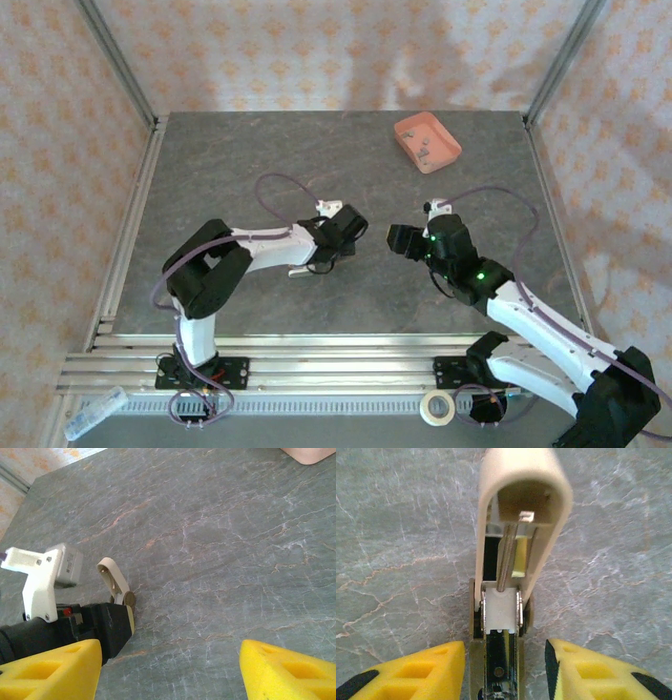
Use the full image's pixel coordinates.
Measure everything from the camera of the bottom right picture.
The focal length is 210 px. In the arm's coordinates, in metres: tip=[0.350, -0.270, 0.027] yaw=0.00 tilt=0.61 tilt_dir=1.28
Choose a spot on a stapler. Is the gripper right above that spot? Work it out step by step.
Stapler: pixel (501, 605)
Going straight down, the gripper lands at: (504, 650)
Gap right in the image ≈ -0.003 m
Gap up in the image ≈ 0.020 m
Image right, in the arm's axes = (cos(yaw), sin(yaw)) = (cos(0.00), sin(0.00)) = (1.000, 0.000)
Image up, in the arm's axes = (-sin(yaw), cos(yaw)) = (0.000, 1.000)
Move = gap right × image right + gap up × image up = -0.003 × (1.000, 0.000) + 0.020 × (0.000, 1.000) = (-0.003, 0.020) m
New position = tip + move = (0.350, -0.270) + (-0.003, 0.020) = (0.347, -0.250) m
Distance to move = √((-0.003)² + 0.020²) = 0.02022 m
Lined up (within 0.02 m)? 0.02022 ≥ 0.02, so no
